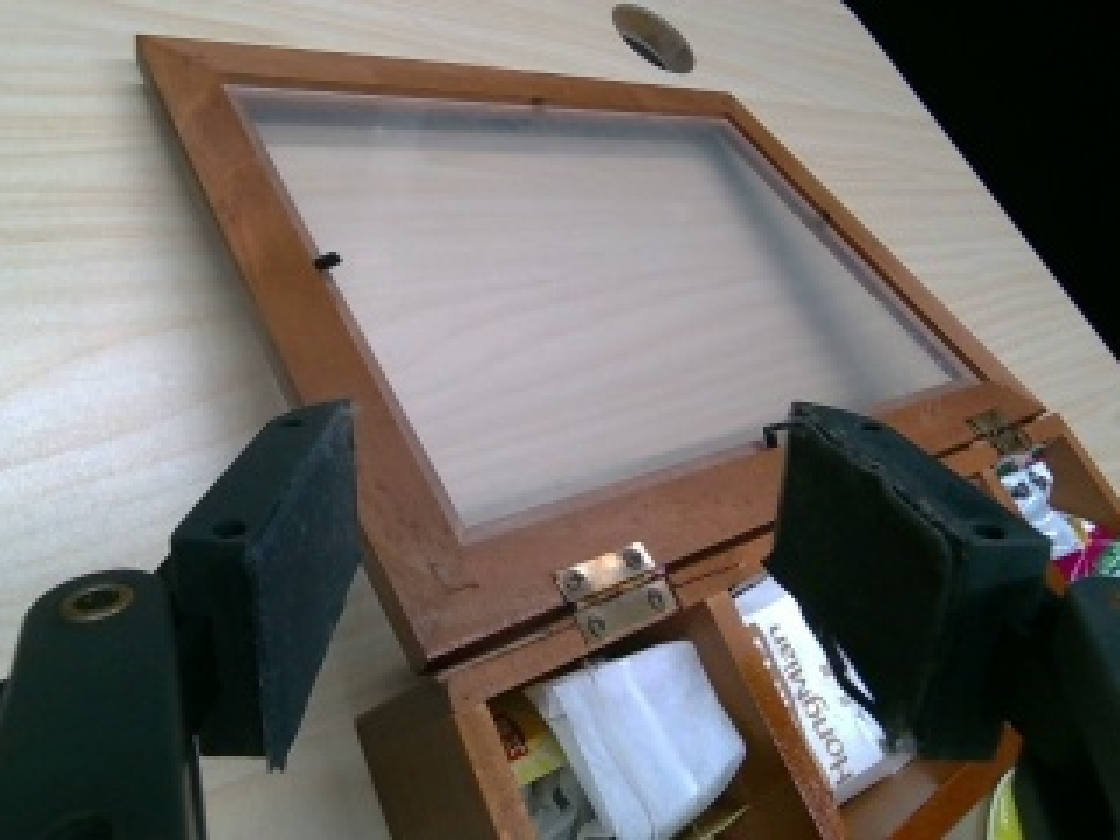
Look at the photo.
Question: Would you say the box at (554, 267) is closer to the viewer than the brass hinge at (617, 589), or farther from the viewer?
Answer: Farther

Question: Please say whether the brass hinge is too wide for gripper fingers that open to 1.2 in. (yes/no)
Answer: No

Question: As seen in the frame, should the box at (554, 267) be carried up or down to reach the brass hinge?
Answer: Down

